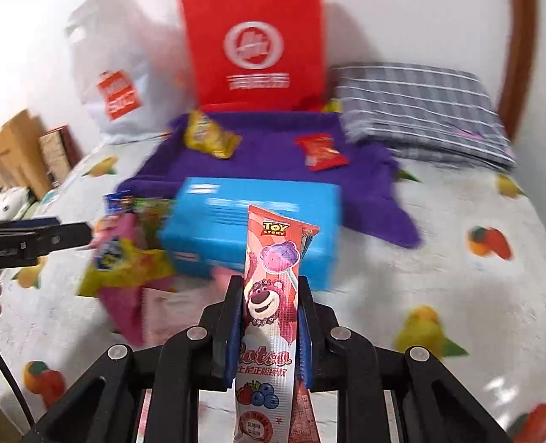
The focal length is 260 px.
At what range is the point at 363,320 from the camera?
0.209m

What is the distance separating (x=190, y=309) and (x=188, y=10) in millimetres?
427

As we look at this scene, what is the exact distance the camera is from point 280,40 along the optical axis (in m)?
0.333

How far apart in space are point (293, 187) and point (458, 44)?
529 mm

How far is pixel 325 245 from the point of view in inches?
7.81

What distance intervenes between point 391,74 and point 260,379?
532 mm

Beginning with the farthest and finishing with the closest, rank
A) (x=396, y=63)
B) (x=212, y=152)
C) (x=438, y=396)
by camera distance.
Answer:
(x=396, y=63), (x=212, y=152), (x=438, y=396)

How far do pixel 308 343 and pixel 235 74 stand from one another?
0.428 meters

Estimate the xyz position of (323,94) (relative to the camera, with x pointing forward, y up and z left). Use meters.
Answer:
(0.401, 0.215, -0.087)

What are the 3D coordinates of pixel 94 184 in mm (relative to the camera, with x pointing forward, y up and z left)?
(379, 64, 314)

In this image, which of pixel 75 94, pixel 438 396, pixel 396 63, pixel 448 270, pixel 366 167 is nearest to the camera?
pixel 438 396

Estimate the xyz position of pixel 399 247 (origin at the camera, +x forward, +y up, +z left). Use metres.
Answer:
(0.258, -0.028, -0.136)

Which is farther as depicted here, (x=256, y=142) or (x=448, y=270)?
(x=256, y=142)

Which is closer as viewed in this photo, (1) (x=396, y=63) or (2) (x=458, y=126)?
(2) (x=458, y=126)

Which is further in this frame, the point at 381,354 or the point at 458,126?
the point at 458,126

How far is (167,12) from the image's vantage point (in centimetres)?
39.3

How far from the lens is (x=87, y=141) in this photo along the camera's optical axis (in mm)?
666

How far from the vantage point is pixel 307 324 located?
0.272 feet

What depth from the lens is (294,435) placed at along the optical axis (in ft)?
0.245

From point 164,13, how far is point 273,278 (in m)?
0.605

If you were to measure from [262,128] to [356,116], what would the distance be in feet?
0.531

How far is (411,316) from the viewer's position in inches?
8.01

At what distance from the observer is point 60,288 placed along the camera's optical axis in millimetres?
239
